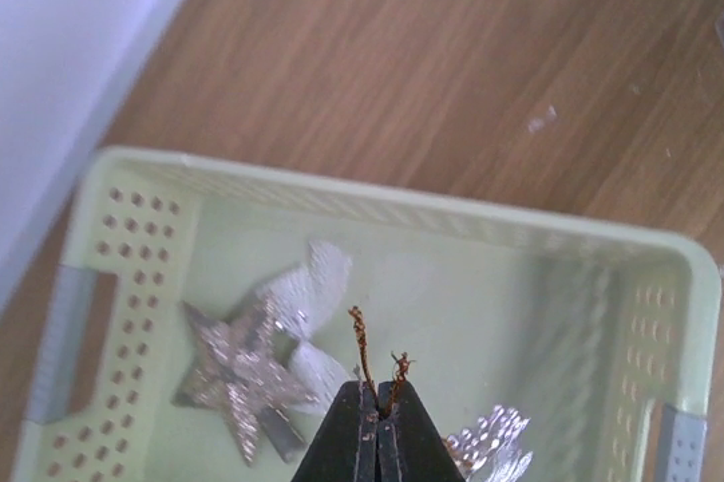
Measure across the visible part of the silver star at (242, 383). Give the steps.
Real span: about 8.7 cm
Opposite edges: (239, 316), (247, 464)
Span in pixels = sqrt((247 - 239)^2 + (464 - 316)^2) = 148 px
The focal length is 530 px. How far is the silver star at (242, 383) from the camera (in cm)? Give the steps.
Depth = focal length * real span / span in pixels = 530 * 8.7 / 148 = 31.2 cm
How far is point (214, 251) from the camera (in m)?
0.336
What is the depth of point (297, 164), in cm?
33.3
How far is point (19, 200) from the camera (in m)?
0.392
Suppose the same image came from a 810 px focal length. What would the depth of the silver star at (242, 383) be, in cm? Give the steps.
Depth = focal length * real span / span in pixels = 810 * 8.7 / 148 = 47.6 cm
